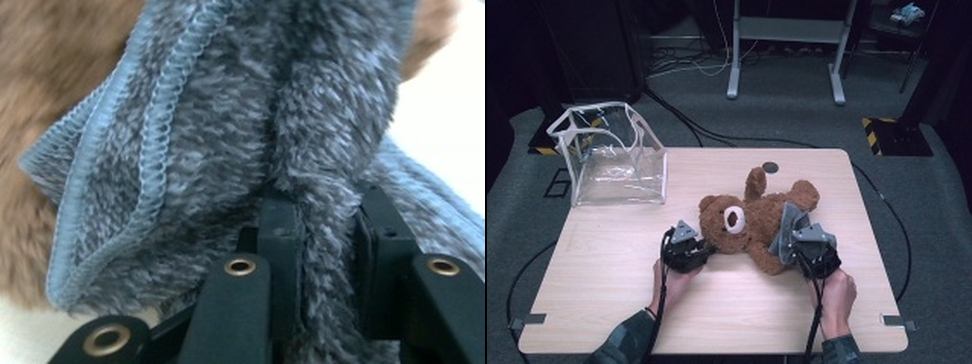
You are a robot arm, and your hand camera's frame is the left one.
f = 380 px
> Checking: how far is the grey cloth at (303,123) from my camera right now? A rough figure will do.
About 8 centimetres.
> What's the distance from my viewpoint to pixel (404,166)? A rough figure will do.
About 10 centimetres.
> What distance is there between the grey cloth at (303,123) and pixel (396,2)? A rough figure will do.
About 3 centimetres.
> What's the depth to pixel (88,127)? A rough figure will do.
About 9 centimetres.
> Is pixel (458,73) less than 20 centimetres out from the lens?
No.
